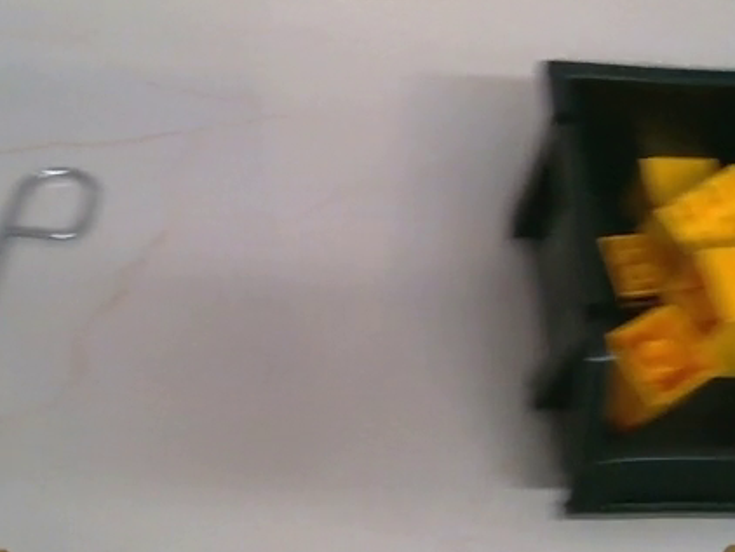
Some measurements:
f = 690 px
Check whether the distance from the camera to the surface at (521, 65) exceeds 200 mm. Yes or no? Yes.
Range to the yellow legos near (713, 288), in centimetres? Its depth is about 25.7 cm.
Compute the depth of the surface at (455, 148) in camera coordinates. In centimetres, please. I'd estimate 37.7 cm.
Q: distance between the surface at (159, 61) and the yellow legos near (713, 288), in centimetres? Looks like 31.6 cm.
